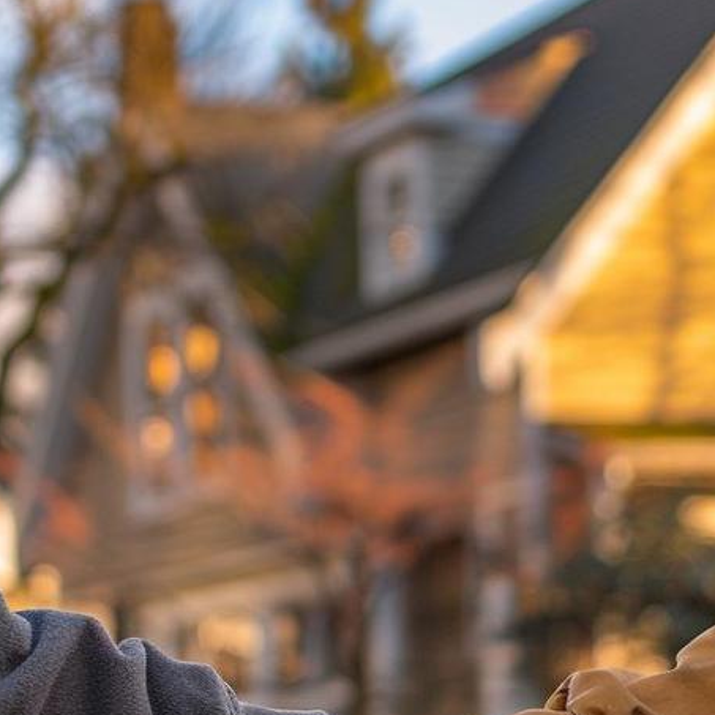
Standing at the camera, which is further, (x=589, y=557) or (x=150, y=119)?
(x=150, y=119)

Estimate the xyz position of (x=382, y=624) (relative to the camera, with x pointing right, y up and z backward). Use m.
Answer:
(0.22, -2.35, -20.68)

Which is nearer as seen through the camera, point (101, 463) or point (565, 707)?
point (565, 707)

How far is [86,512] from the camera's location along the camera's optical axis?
87.1 feet

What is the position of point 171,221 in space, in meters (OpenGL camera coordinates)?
(-1.84, 1.34, -23.29)

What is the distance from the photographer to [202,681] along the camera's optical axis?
2.24 metres

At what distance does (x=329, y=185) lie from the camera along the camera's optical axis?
2365cm

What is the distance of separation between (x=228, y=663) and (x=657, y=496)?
660 centimetres

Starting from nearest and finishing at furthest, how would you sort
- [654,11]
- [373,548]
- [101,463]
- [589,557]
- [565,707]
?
[565,707], [589,557], [373,548], [654,11], [101,463]

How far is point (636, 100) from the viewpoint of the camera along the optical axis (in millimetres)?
19184

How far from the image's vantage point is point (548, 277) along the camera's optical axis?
17916mm

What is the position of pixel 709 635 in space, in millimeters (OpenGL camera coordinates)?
(412, -325, -2740)

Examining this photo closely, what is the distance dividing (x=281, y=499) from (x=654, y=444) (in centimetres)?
292

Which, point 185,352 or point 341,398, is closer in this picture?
point 341,398

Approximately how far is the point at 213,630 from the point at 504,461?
23.0ft

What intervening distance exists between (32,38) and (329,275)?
12.6 ft

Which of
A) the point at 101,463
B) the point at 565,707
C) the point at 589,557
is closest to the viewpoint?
the point at 565,707

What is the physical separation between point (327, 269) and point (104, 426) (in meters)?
4.02

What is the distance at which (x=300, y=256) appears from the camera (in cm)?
2307

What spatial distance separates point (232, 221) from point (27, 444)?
635 cm

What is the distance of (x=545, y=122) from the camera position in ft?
69.2

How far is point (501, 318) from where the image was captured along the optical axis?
18.1m

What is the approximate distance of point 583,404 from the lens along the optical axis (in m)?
18.4
